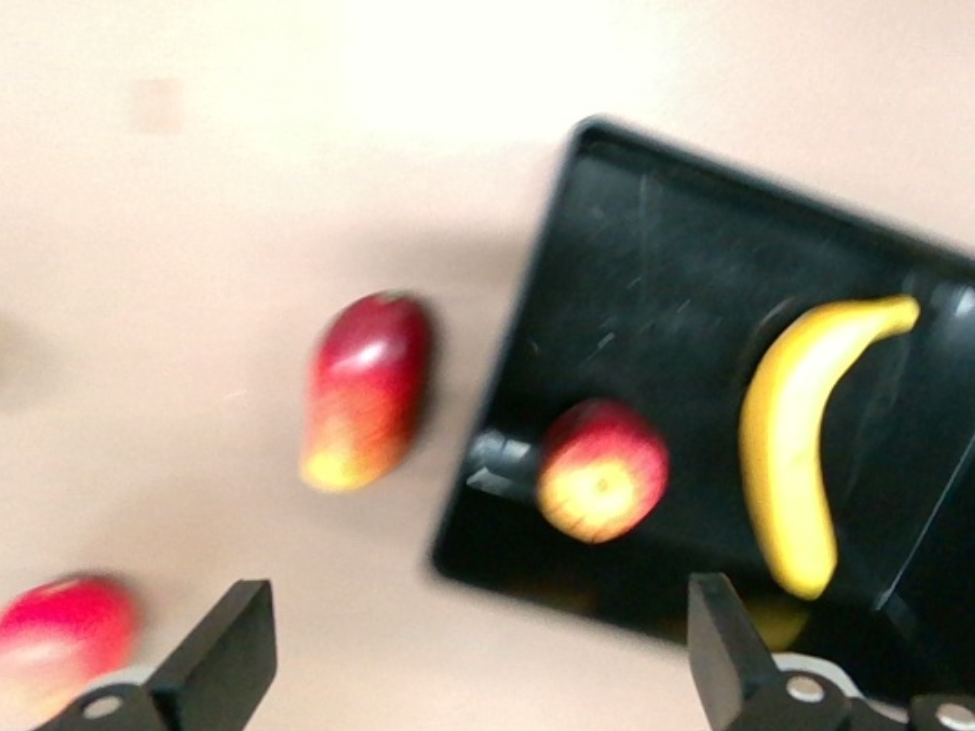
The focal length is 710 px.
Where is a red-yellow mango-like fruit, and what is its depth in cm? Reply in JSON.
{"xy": [367, 390], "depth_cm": 37.3}
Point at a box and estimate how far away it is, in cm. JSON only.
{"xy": [634, 265], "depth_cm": 41.0}
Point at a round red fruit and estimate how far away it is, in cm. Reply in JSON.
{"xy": [44, 646], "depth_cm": 41.1}
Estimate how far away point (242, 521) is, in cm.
45.6
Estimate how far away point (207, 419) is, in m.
0.438
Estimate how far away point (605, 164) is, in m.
0.393
